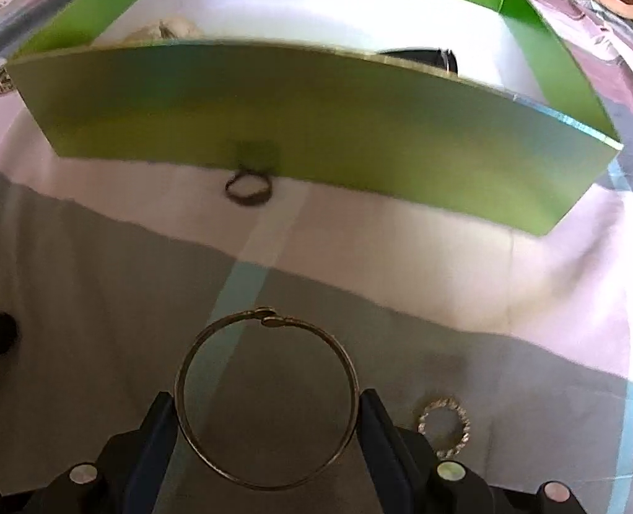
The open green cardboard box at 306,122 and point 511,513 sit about 6 in from each other.
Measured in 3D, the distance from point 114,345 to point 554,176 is 8 in.
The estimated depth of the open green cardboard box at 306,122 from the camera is 6 in.
